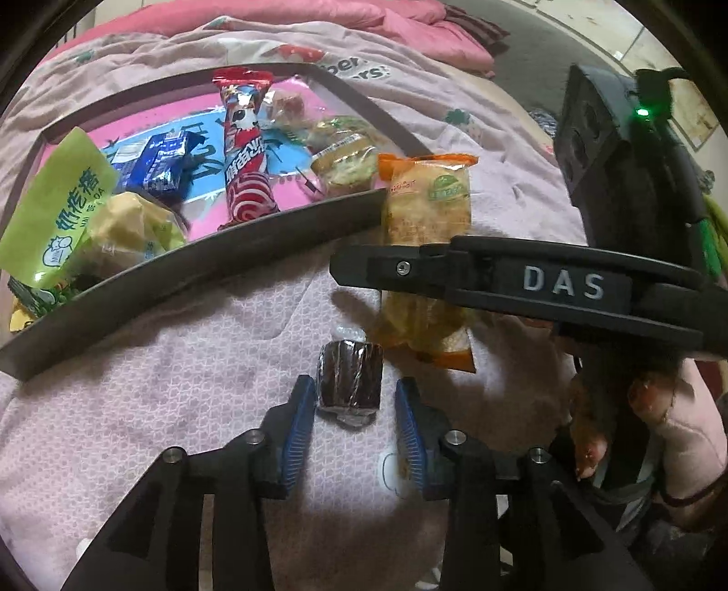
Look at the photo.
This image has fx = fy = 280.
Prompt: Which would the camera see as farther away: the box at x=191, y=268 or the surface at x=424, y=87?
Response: The surface at x=424, y=87.

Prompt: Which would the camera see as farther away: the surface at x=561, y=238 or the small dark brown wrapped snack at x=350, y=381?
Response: The surface at x=561, y=238.

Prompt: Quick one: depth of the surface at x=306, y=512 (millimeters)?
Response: 93 mm.

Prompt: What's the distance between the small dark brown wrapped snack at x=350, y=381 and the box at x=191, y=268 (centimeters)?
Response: 8.1 cm.

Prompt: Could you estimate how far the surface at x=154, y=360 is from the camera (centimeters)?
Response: 9.8 cm.

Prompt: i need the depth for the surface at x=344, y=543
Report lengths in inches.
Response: 3.6 in.

